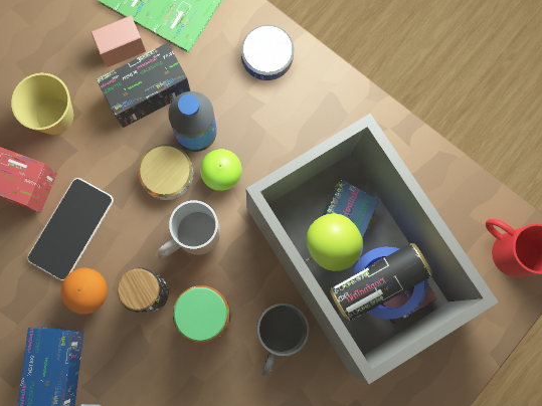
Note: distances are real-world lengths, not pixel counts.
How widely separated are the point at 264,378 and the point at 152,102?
1.509 ft

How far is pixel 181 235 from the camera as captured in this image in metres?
1.125

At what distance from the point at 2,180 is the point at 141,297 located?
0.286m

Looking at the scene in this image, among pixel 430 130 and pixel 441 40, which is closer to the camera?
pixel 430 130

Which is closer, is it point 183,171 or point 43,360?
point 43,360

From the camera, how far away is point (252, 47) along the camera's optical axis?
1.146m

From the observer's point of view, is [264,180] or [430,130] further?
[430,130]

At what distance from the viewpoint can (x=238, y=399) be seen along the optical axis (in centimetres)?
109.2

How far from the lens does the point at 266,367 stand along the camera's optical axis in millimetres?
1036

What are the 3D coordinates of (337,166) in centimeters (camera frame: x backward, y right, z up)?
(-115.1, 10.5, 5.8)

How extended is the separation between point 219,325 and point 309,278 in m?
0.148

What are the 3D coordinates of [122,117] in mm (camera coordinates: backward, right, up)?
(-1104, -232, 134)

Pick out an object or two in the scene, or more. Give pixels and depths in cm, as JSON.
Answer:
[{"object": "mug", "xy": [192, 229], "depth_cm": 112.7}, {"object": "cup", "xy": [43, 104], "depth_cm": 115.2}, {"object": "jar", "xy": [143, 290], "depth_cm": 99.4}]

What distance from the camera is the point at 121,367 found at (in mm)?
1093

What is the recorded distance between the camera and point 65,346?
1.025 metres

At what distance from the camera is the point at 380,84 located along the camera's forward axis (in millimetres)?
2044

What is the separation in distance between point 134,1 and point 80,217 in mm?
371

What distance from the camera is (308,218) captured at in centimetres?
113.6
